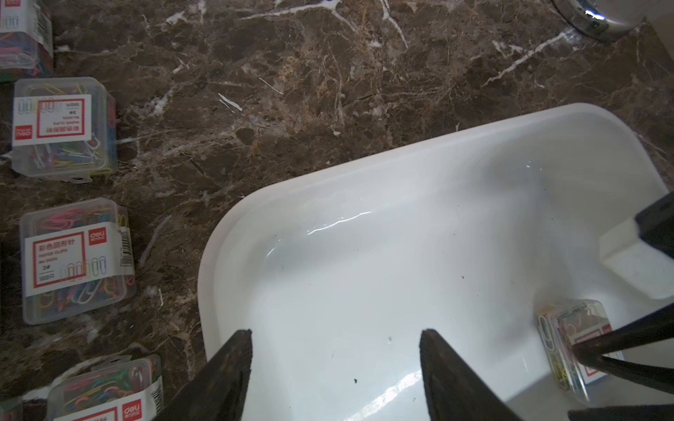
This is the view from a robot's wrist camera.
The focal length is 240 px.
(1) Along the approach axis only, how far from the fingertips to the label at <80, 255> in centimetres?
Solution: 6.3
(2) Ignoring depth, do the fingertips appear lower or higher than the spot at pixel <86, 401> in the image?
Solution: Higher
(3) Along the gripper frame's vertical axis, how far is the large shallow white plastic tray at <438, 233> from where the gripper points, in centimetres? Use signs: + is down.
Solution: 3.1
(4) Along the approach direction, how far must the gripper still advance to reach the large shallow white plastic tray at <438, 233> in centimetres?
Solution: 12.7
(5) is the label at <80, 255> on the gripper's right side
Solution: No
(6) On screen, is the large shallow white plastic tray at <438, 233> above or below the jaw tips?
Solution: Above
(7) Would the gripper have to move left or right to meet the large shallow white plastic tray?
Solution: right
